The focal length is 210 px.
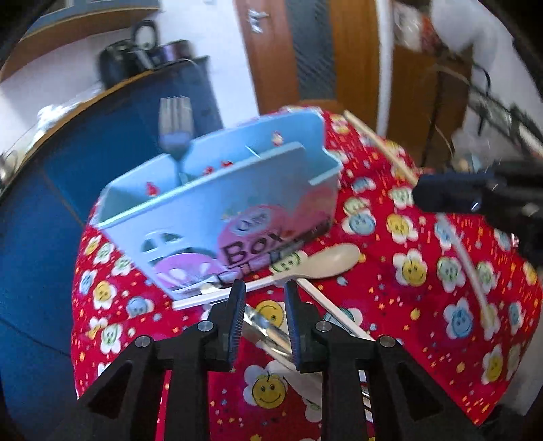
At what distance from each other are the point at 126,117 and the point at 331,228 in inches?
31.22

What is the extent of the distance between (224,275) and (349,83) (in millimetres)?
1469

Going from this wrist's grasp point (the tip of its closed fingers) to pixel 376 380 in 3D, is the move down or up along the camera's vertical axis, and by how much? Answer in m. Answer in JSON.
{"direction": "down", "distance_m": 0.017}

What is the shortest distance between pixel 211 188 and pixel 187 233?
36 millimetres

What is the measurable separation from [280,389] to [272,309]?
2.68 inches

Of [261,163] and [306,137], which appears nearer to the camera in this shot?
[261,163]

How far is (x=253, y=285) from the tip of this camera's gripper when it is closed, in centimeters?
4.8

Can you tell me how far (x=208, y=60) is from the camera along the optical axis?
101.6 cm

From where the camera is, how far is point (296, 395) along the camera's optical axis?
0.12 metres

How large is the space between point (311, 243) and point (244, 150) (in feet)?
0.35

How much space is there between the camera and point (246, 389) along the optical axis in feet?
0.41

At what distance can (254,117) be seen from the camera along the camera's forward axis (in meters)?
1.37

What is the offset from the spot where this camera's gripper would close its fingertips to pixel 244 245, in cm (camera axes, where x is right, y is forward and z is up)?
(-1.7, 3.0, 2.4)

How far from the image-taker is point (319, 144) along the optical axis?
0.18 meters

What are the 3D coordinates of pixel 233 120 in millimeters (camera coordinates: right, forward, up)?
(-248, 1393, 837)

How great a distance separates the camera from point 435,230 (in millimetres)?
177

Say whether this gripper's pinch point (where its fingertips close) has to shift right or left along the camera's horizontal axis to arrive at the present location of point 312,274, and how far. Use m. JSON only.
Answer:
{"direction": "right", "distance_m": 0.039}

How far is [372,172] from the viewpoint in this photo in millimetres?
265

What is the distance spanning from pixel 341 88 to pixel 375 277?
4.669 feet

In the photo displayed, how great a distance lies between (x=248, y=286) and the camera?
176mm

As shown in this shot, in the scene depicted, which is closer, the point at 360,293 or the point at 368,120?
the point at 360,293

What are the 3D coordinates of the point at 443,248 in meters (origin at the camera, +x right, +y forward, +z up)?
(0.186, 0.162, -0.017)

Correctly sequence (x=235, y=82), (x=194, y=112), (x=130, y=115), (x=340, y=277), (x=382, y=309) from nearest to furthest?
1. (x=382, y=309)
2. (x=340, y=277)
3. (x=130, y=115)
4. (x=194, y=112)
5. (x=235, y=82)

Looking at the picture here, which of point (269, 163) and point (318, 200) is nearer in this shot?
point (269, 163)

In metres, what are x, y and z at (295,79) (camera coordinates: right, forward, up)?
(0.188, 1.092, 0.996)

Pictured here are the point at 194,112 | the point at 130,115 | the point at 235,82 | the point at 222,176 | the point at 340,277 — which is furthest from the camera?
the point at 235,82

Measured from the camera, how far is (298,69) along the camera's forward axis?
3.378 feet
